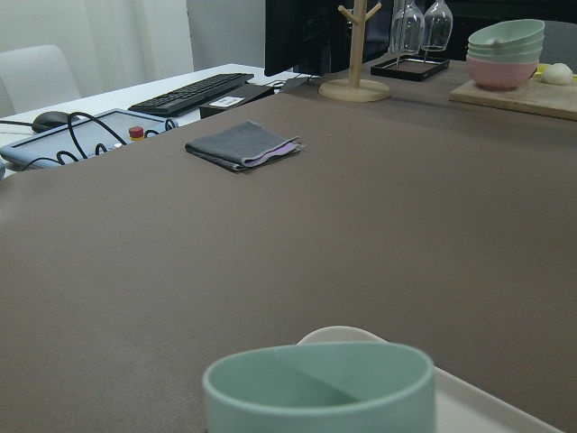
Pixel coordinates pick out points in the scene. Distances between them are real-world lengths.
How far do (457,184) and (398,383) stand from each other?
368 mm

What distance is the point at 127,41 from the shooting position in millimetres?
2244

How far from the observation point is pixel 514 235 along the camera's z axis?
409 millimetres

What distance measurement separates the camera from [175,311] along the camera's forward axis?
32.0cm

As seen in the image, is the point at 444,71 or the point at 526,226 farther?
the point at 444,71

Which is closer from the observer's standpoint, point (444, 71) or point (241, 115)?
point (241, 115)

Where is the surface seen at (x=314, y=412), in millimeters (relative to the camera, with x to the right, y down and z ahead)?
(8, 63, 137)

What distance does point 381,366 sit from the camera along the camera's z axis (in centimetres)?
19.5

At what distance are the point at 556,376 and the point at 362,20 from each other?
2.397 feet

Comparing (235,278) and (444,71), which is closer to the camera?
(235,278)

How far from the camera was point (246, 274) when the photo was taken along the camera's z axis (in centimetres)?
35.9

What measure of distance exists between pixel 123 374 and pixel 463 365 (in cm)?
22.2

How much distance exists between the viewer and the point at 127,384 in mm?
263

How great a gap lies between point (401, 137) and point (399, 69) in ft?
1.479

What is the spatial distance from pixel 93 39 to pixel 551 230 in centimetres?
238.3

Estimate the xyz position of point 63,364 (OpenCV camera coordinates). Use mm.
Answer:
(-149, 97, 277)

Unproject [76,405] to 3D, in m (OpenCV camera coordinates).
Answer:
(-0.128, 0.112, 0.251)

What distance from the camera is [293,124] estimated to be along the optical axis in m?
0.706

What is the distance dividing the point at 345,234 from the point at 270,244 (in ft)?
0.244

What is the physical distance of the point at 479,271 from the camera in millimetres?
361

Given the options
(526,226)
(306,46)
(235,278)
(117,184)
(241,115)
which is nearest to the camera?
(235,278)

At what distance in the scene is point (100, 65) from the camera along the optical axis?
7.379 feet

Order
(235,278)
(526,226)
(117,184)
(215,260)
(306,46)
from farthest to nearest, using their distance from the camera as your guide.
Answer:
1. (306,46)
2. (117,184)
3. (526,226)
4. (215,260)
5. (235,278)
